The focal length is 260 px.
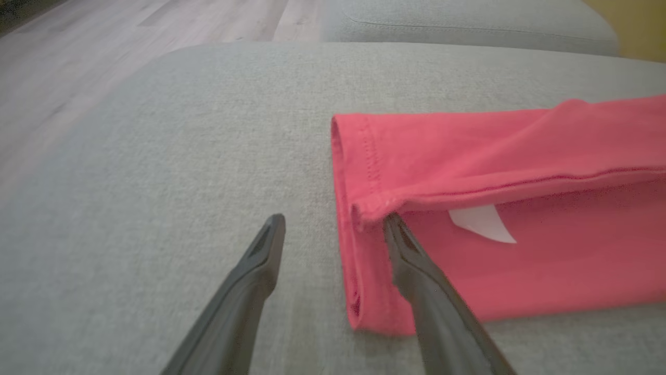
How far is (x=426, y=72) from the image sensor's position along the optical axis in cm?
22.7

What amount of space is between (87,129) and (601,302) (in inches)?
13.72

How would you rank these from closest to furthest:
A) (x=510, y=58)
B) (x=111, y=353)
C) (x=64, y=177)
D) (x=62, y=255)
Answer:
1. (x=111, y=353)
2. (x=62, y=255)
3. (x=64, y=177)
4. (x=510, y=58)

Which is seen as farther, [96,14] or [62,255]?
[96,14]

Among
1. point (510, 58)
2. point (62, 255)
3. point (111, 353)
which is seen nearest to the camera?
point (111, 353)

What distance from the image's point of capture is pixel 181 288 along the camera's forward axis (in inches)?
4.61

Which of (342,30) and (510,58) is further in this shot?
(342,30)

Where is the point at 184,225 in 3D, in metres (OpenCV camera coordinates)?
(-0.080, 0.014, 0.136)

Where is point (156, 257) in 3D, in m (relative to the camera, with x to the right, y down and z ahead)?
(-0.089, 0.030, 0.127)

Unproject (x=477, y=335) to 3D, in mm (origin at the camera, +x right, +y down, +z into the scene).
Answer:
(35, 33, 60)

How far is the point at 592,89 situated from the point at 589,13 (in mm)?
433

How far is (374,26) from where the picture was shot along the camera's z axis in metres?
0.416

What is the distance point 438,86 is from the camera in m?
0.208

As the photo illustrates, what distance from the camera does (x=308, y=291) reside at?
115mm

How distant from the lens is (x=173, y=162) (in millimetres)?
165

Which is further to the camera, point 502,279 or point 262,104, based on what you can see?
point 262,104

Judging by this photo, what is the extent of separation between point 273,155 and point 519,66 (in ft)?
0.810

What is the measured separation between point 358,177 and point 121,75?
124.2 cm

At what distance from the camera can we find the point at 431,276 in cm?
7.5

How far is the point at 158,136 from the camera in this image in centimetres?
18.3

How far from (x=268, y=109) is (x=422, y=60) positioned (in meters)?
0.160

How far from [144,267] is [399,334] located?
124mm

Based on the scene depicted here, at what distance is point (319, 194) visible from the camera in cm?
14.4
